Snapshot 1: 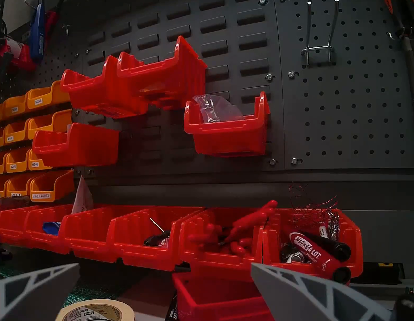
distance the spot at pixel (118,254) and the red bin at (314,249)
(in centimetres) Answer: 25.6 centimetres.
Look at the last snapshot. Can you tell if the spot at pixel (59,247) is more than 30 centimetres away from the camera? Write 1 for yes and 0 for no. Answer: 1
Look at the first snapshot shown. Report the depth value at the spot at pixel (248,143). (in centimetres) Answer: 34.1 centimetres.
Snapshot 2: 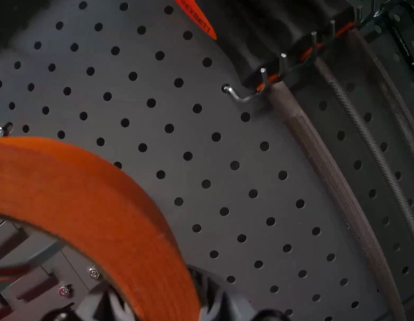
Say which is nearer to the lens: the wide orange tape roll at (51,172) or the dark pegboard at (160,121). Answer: The wide orange tape roll.
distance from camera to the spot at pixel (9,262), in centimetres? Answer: 19.9 centimetres.
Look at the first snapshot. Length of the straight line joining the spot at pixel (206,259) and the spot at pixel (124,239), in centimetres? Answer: 14.0 centimetres.
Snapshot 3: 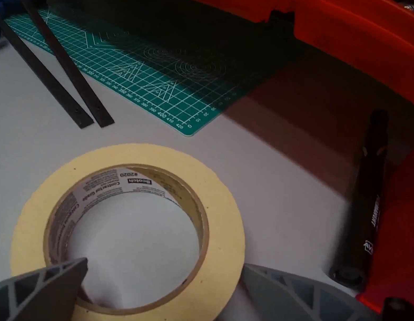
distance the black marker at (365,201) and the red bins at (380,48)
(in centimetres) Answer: 9.2 centimetres.
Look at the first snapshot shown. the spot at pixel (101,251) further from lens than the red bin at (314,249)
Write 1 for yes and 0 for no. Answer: 1
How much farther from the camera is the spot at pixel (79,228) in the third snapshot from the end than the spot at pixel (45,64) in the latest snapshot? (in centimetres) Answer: 15.3 centimetres.
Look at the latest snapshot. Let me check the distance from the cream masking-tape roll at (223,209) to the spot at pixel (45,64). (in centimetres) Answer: 25.8 centimetres.
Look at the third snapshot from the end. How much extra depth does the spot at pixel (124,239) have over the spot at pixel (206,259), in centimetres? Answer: 5.9 centimetres.
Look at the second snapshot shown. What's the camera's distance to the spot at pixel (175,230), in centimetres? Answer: 19.8 centimetres.
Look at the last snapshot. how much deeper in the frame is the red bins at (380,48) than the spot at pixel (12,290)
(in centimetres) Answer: 3.4 centimetres.
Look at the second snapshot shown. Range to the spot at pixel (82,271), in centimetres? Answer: 20.0 centimetres.
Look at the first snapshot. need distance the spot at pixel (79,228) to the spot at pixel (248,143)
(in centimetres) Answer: 31.3 centimetres.
